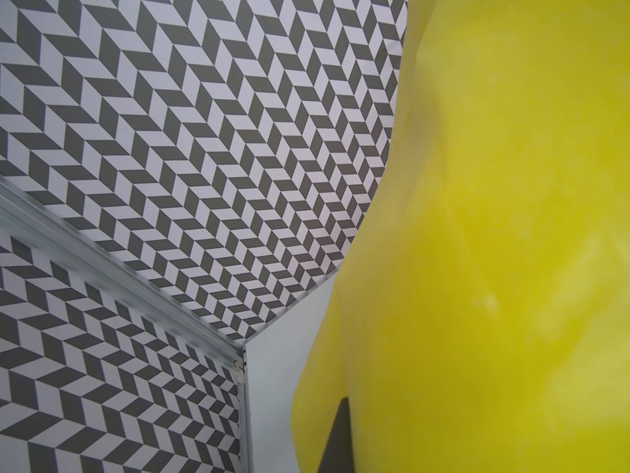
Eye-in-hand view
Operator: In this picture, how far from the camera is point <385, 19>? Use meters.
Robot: 0.362 m
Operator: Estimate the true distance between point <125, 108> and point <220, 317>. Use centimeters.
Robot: 32.4 cm
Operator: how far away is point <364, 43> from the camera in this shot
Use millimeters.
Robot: 369 mm
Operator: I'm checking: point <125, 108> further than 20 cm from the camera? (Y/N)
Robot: Y
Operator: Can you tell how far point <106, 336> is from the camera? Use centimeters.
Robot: 35.7 cm
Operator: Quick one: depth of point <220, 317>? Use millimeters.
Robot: 490 mm
